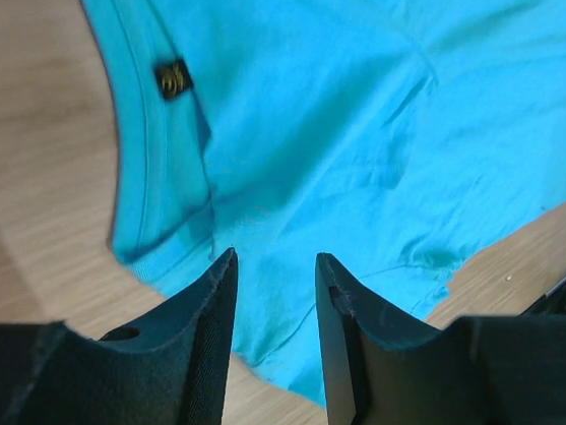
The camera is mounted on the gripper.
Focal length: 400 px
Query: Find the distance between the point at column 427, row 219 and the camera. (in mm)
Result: About 352 millimeters from the camera.
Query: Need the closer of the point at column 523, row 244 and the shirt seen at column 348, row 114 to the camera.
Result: The shirt seen at column 348, row 114 is nearer the lens.
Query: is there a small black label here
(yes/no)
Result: yes
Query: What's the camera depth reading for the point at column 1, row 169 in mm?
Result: Approximately 171 millimeters.
